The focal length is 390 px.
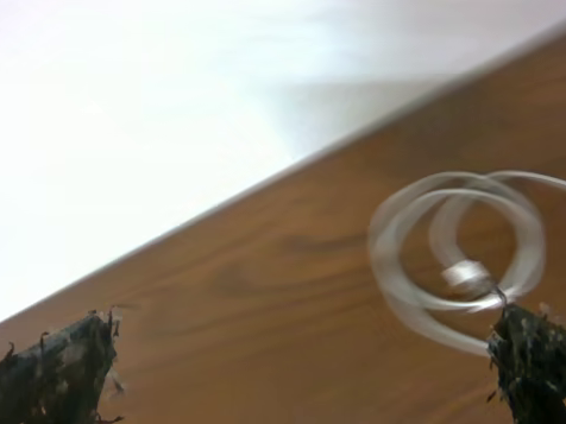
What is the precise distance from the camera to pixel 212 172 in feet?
1.16

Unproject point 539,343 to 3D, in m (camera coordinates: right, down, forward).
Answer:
(0.052, 0.027, 0.076)

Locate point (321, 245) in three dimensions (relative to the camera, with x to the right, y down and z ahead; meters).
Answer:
(0.032, 0.027, 0.316)

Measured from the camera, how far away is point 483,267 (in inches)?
10.30

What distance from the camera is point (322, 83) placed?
30.6 cm

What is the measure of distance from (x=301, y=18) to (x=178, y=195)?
19.2 cm

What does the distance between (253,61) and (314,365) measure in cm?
22.3

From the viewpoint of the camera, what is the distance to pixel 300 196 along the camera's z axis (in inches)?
13.40

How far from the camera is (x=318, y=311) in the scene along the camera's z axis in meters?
0.30

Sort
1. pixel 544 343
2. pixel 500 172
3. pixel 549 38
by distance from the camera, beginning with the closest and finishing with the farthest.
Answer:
1. pixel 544 343
2. pixel 500 172
3. pixel 549 38

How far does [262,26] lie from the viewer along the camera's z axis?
25.0cm

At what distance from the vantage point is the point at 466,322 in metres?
0.25

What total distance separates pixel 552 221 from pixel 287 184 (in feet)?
0.67

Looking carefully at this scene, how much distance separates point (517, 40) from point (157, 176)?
322 mm

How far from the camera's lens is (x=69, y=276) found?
0.41m

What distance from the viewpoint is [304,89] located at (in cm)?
30.5

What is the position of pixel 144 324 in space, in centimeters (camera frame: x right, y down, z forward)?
(-12.7, 10.4, 35.7)

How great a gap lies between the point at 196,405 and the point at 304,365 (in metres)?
0.10

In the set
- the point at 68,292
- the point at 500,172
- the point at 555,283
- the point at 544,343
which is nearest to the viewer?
the point at 544,343

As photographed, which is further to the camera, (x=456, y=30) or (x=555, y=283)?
(x=456, y=30)

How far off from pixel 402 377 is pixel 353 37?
24.2cm

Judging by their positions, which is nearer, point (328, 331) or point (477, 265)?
point (477, 265)

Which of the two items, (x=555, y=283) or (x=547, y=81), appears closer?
(x=555, y=283)
